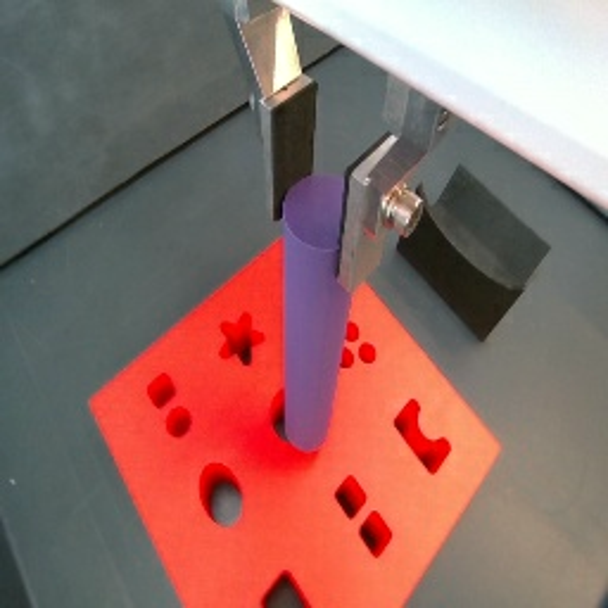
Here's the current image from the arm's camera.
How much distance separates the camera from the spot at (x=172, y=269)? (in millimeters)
About 390 mm.

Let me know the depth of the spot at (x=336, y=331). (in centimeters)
About 19.1 cm.

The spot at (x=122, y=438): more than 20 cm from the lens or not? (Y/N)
Y.

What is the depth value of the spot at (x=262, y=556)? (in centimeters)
About 24.7 cm.

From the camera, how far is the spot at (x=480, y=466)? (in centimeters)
About 27.9 cm.

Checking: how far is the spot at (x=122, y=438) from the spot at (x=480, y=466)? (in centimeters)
About 26.8 cm.

